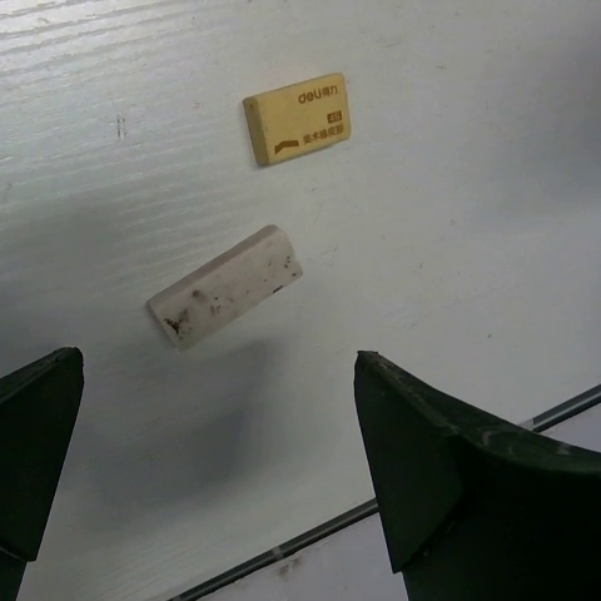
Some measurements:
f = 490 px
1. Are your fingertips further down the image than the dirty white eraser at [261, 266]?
yes
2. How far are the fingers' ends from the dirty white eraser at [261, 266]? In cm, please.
4.2
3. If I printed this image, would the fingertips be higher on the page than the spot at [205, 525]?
yes
